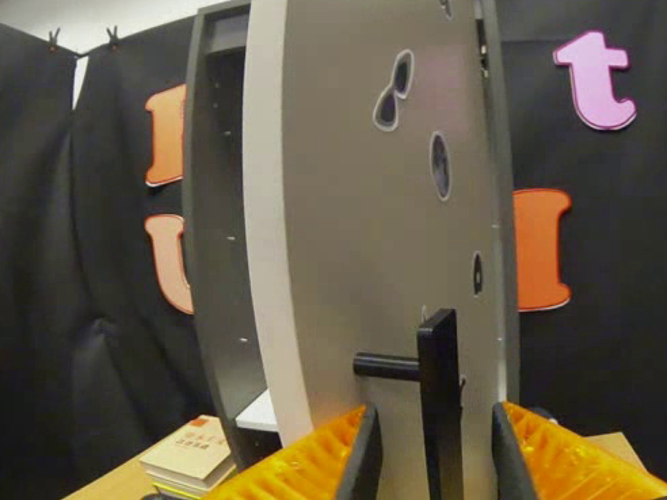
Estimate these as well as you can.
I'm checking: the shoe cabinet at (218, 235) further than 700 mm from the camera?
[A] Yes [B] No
B
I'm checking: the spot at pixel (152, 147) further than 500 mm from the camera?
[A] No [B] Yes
B
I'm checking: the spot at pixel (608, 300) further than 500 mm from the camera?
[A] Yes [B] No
A
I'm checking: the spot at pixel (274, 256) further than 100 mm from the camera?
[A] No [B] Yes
B
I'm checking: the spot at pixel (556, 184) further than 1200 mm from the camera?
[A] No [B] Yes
A
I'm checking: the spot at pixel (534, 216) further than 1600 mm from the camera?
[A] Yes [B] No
B
